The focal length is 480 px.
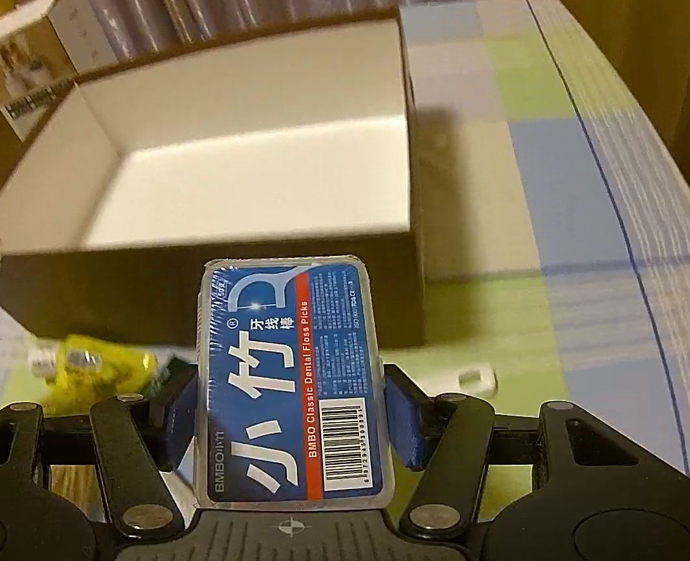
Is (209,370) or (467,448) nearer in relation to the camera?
(467,448)

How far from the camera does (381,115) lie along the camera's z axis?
44.6 centimetres

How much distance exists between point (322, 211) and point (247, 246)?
7.12 inches

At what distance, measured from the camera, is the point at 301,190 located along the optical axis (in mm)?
417

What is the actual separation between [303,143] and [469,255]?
0.202m

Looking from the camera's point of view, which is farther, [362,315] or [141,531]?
[362,315]

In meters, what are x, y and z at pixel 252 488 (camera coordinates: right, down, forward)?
(-0.019, 0.045, 0.098)

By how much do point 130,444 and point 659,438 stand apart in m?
0.297

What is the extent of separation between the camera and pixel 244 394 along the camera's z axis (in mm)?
111

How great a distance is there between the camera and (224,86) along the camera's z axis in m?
0.428

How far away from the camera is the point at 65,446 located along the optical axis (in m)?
0.077

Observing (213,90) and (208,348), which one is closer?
(208,348)

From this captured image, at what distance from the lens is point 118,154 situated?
1.578ft

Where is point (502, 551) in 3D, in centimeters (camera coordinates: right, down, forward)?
(2.1, 3.4, 5.2)

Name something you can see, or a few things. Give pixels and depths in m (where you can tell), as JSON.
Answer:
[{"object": "floss pack", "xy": [288, 382], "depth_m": 0.114}, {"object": "table", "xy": [585, 212]}]

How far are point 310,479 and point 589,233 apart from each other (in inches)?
12.32

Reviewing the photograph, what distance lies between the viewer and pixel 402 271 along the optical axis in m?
0.237

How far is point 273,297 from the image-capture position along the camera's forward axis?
4.91 inches
